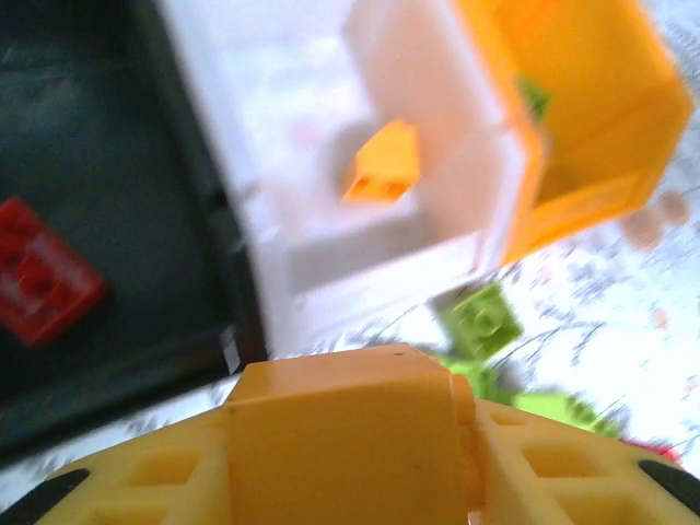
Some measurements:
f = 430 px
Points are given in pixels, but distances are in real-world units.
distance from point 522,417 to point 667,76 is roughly 23.9 cm
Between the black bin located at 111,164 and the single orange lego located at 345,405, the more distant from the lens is the black bin.
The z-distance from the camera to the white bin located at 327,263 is 22.2 cm.
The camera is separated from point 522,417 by 8.0 cm.
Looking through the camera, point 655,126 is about 23.8 cm away.
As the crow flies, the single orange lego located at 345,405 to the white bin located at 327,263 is 15.5 cm.
